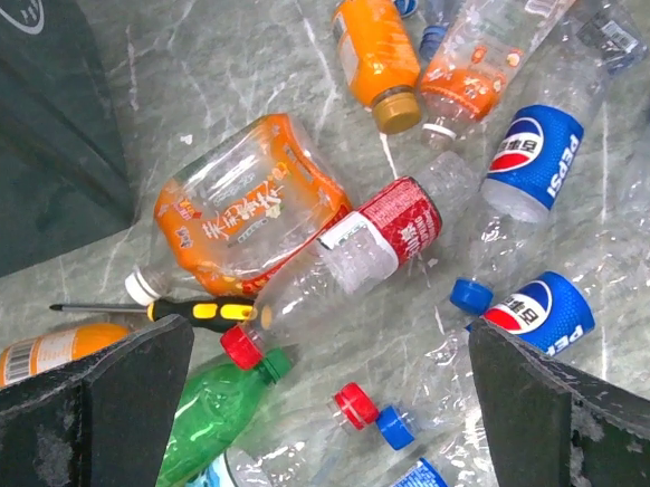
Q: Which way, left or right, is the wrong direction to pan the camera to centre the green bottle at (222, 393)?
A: Right.
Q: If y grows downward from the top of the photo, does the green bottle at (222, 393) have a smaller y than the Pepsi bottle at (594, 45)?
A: No.
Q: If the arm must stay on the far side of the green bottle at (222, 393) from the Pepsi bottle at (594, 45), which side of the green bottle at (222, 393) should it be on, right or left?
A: Left.
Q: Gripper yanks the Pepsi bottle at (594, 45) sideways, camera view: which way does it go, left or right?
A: Left.
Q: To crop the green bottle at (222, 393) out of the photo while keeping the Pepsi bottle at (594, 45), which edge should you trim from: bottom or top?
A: Bottom.
